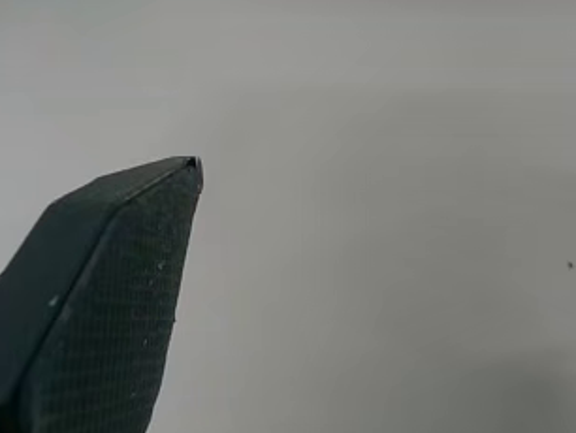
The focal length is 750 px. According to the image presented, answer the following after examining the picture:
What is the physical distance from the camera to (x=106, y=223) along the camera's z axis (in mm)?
76

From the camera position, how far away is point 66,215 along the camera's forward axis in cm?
7.8

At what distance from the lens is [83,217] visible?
0.077 meters

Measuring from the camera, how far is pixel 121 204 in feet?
0.260

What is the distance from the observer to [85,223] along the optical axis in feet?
0.250

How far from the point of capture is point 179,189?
0.316 ft

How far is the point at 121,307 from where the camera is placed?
0.078 metres

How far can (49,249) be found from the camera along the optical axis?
73 mm

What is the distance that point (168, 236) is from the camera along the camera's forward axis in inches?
3.64
